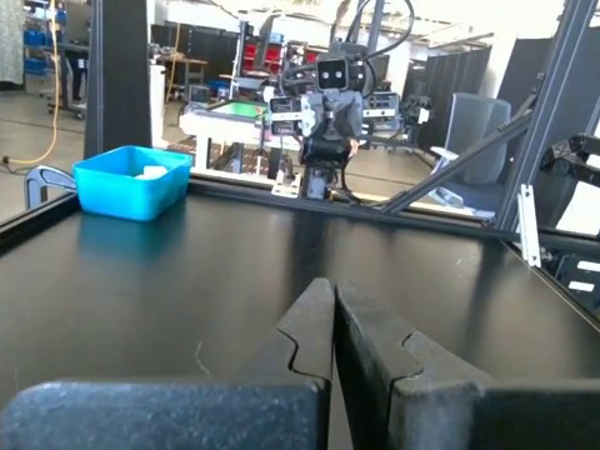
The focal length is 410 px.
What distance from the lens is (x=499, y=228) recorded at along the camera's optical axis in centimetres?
74.8

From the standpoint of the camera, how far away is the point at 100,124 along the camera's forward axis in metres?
3.374

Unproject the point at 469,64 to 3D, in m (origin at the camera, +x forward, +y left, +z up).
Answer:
(3.547, -1.486, 1.408)

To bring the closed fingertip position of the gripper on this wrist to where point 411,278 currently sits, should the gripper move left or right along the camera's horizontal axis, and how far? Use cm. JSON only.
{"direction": "right", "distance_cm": 14.0}

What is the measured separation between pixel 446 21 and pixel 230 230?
3844 mm

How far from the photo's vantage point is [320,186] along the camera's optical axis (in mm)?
748

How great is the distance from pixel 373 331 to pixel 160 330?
1.094ft

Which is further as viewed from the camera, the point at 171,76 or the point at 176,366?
the point at 171,76

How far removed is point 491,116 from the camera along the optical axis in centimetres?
265.2

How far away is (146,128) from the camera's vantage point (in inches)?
150.00

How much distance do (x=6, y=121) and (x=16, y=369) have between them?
201.43 inches

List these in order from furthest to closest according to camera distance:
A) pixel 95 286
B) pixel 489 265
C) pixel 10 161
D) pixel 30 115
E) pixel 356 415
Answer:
pixel 30 115, pixel 10 161, pixel 489 265, pixel 95 286, pixel 356 415

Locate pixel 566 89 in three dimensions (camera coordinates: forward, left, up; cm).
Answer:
(68.2, -45.2, 23.0)

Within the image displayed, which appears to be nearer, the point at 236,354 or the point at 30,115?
the point at 236,354

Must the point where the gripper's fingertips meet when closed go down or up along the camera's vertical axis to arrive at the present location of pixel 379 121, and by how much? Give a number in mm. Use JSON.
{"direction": "up", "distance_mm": 165}

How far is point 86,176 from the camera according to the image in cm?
56.3

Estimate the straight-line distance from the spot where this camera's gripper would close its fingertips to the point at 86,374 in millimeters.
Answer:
277

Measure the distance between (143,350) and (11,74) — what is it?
18.087ft

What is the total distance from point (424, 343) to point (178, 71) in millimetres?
4743

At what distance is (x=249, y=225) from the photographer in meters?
0.639

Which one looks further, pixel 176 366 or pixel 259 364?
pixel 176 366

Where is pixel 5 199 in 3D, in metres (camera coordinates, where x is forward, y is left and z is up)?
(2.780, 2.043, 0.177)

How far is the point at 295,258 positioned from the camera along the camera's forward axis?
21.62 inches

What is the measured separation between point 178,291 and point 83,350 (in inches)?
4.63

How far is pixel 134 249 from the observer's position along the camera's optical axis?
1.664ft

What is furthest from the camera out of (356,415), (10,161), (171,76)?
(171,76)

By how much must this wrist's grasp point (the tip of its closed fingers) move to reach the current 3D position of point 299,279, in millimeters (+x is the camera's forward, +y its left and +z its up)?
(388, 11, -47)
